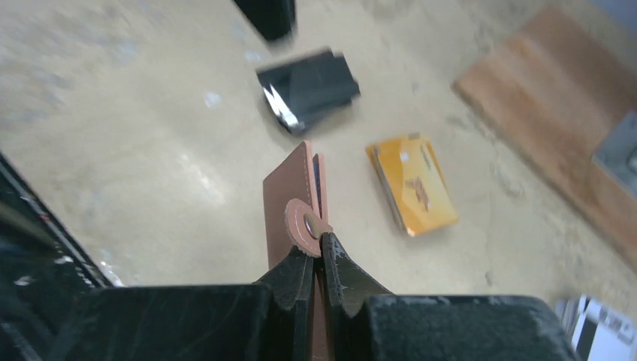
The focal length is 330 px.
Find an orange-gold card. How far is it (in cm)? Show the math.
Position in the image: (403, 159)
Edges: (395, 138), (430, 230)
Size in the image = sqrt((430 - 395)^2 + (230 - 138)^2) = 98 px
Real size ≈ 9.7 cm
Distance = focal length * real size / size in the image = 330 * 9.7 / 98 = 32.7 cm
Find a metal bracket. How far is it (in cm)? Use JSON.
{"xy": [616, 154], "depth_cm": 38.2}
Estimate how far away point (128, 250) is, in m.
0.291
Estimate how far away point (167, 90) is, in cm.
34.1
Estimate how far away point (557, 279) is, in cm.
34.1
